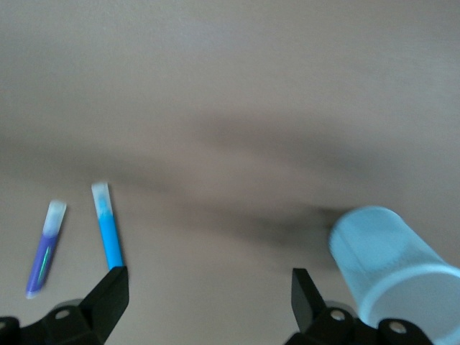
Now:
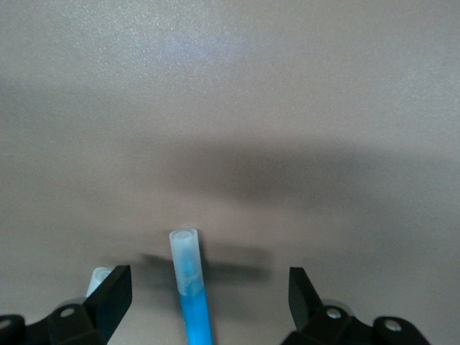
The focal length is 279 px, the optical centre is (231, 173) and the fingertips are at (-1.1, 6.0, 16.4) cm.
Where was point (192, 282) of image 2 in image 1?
[105, 212]
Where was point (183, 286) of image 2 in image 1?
[99, 214]
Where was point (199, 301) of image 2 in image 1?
[109, 221]
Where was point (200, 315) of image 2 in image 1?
[110, 231]
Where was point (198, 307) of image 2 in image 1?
[109, 225]
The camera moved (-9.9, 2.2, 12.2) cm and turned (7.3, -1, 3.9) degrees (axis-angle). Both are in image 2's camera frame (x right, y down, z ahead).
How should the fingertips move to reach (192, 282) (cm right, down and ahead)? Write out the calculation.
In image 1: (105, 212)
Lens distortion: small
Corrected for the turn = (105, 212) rotated by (-7.3, 1, -3.9) degrees = (112, 257)
Shift in x = 112 - 192 = -80 px
Pixels from centre = 112 - 231 = -119 px
Depth = (focal length * move right - pixels from centre * move ahead) / shift = (279 * (-9.9) - (-119) * 12.2) / (-80) = (-2762.1 - (-1451.8)) / (-80) = -1310.3 / (-80) = 16.4 cm
Right of the camera = (x - centre x) * depth / focal length = (192 - 231) * 16.4 / 279 = -2.3 cm
Down from the camera = (y - centre y) * depth / focal length = (282 - 173) * 16.4 / 279 = 6.4 cm
Offset = (right, down, depth) - fingertips = (-2.3, 6.4, 16.4) - (-1.1, 6.0, 16.4) = (-1.2, 0.4, 0.0) cm
Would the fingertips close on that exact spot? yes
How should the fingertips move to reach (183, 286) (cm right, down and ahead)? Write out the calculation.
In image 1: (99, 214)
Lens distortion: small
Corrected for the turn = (99, 214) rotated by (-7.3, 1, -3.9) degrees = (106, 260)
Shift in x = 106 - 183 = -77 px
Pixels from centre = 106 - 231 = -125 px
Depth = (focal length * move right - pixels from centre * move ahead) / shift = (279 * (-9.9) - (-125) * 12.2) / (-77) = (-2762.1 - (-1525)) / (-77) = -1237.1 / (-77) = 16.1 cm
Right of the camera = (x - centre x) * depth / focal length = (183 - 231) * 16.1 / 279 = -2.8 cm
Down from the camera = (y - centre y) * depth / focal length = (286 - 173) * 16.1 / 279 = 6.5 cm
Offset = (right, down, depth) - fingertips = (-2.8, 6.5, 16.1) - (-1.1, 6.0, 16.4) = (-1.7, 0.5, -0.3) cm
Would the fingertips close on that exact spot? yes
